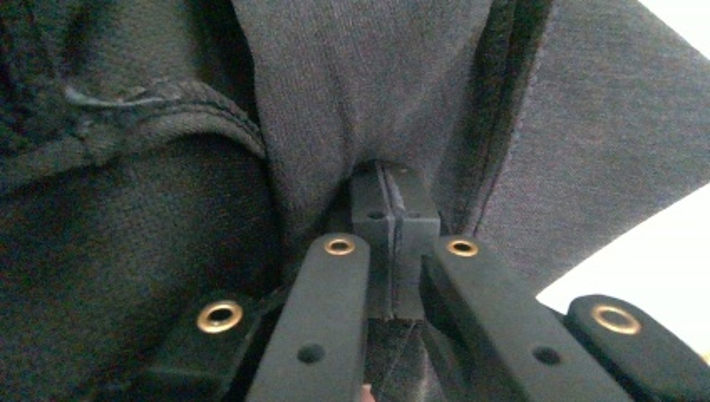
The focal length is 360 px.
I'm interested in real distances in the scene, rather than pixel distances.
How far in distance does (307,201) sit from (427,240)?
0.04 m

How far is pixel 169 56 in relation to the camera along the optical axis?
0.265 ft

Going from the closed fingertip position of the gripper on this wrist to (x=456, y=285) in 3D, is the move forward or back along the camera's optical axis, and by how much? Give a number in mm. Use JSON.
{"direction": "back", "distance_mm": 44}

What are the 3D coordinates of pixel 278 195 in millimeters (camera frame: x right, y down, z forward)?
(-22, -2, 106)

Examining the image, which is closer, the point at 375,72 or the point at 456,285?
the point at 456,285

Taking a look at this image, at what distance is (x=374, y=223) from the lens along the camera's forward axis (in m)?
0.09

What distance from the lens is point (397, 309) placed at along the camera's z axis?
0.307 ft

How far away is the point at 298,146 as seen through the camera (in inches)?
3.94

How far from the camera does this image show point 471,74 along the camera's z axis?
11.7 centimetres

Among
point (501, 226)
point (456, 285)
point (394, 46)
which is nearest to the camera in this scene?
point (456, 285)

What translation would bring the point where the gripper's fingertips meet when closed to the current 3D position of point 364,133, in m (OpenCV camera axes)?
(-0.002, -0.016, 0.000)

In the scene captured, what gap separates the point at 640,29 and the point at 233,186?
0.422 feet

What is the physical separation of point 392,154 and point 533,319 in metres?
0.08

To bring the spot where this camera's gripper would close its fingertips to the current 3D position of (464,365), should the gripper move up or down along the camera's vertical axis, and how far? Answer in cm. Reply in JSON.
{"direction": "down", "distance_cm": 3.4}

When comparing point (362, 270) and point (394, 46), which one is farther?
point (394, 46)

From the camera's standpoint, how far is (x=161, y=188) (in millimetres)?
84

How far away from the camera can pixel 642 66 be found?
0.371 feet

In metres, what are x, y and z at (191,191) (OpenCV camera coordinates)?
(-0.040, -0.002, 0.089)

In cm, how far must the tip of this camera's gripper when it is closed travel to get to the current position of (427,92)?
3.3

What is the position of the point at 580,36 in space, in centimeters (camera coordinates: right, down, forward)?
(6.7, -5.0, 10.8)

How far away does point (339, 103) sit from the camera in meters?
0.10

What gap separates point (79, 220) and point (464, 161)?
11.5 centimetres

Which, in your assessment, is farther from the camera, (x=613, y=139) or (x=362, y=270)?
(x=613, y=139)

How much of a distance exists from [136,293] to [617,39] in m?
0.15

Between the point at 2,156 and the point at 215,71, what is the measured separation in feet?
0.16

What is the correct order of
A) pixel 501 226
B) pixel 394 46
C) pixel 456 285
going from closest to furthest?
1. pixel 456 285
2. pixel 394 46
3. pixel 501 226

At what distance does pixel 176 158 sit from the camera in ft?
0.28
